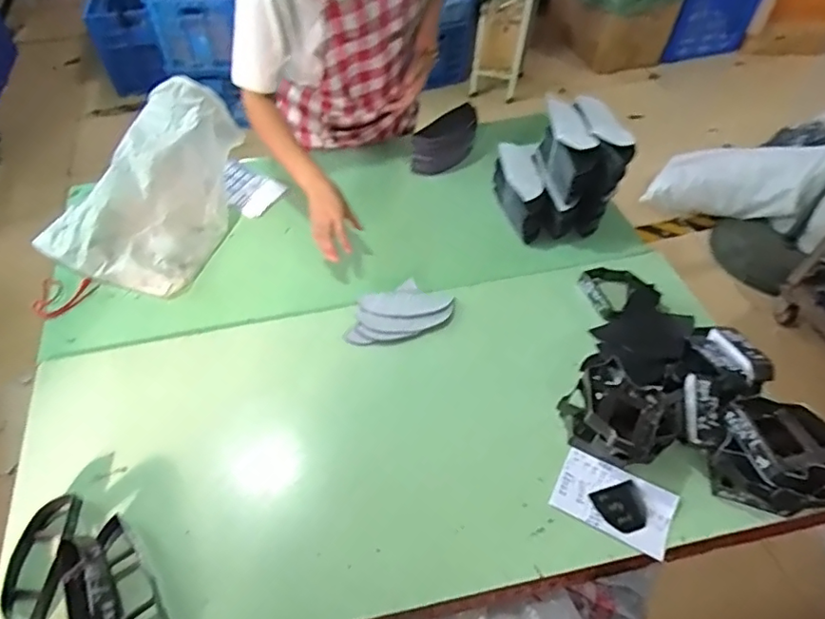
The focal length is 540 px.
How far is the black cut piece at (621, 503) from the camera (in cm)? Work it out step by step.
Endpoints: (610, 486), (631, 532)
True size ≈ 7.4 cm
Size in the image = √((631 − 610)² + (532 − 486)²) = 51 px
Depth = focal length × true size / size in the image = 540 × 7.4 / 51 = 78.4 cm
